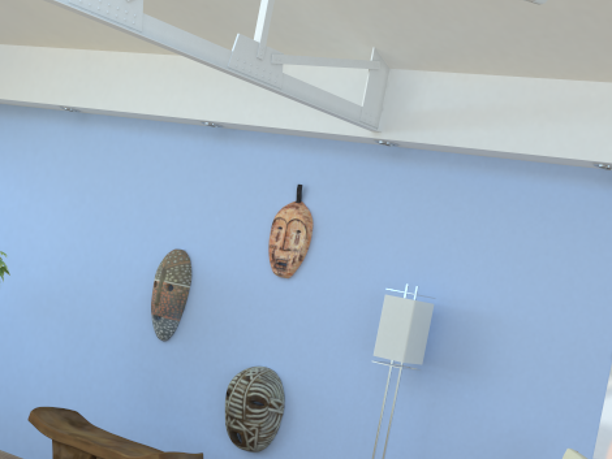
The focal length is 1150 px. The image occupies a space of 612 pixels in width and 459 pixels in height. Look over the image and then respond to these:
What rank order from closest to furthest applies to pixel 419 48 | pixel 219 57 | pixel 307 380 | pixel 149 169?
pixel 219 57
pixel 419 48
pixel 307 380
pixel 149 169

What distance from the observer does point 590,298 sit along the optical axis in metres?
5.14

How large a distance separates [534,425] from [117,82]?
10.7ft

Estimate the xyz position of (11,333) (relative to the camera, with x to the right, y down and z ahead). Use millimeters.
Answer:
(-1888, 673, 7510)

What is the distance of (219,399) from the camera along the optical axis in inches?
251

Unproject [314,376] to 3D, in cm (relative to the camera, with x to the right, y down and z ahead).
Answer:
(4, 77, 601)

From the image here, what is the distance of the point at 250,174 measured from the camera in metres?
6.48

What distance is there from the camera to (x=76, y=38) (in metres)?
7.06

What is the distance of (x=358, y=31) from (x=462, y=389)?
1.78 m

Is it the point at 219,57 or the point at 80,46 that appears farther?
the point at 80,46

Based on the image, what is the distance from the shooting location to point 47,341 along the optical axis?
23.9 feet

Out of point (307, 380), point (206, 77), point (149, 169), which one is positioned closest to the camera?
point (307, 380)

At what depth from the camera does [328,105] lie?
5426 mm

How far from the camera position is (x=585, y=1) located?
4606 mm

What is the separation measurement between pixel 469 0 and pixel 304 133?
57.5 inches

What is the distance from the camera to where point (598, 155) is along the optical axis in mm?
5014

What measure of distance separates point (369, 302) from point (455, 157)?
0.85 m

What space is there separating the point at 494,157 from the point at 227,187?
1.69 metres

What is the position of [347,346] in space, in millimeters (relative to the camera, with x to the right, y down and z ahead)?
(211, 603, 5911)

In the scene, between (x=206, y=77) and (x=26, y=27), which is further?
(x=26, y=27)

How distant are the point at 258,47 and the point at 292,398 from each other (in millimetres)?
1986

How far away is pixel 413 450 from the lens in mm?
5575

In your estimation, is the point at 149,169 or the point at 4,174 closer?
the point at 149,169
